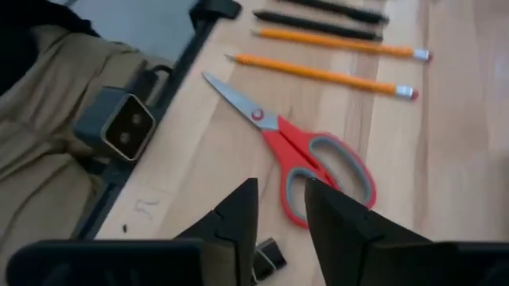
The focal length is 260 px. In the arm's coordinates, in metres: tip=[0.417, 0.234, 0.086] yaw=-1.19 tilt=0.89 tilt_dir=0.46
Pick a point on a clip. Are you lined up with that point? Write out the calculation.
Clip: at (269, 256)
Where the gripper would land, going straight down: (281, 230)
Gap right in the picture ~ -0.008 m
Gap up in the picture ~ -0.018 m
Picture right, in the arm's axes = (cos(yaw), sin(yaw)) = (cos(-1.19), sin(-1.19)) = (0.372, -0.928)
Picture up, in the arm's axes = (-sin(yaw), cos(yaw)) = (0.928, 0.372)
Move = gap right * picture right + gap up * picture up = -0.008 * (0.372, -0.928) + (-0.018) * (0.928, 0.372) = (-0.020, 0.001) m
New position = tip + move = (0.417, 0.234) + (-0.020, 0.001) = (0.397, 0.235) m
Distance to move = sqrt((-0.020)**2 + 0.001**2) = 0.02002 m
Lined up (within 0.02 m)? 0.02002 >= 0.02, so no
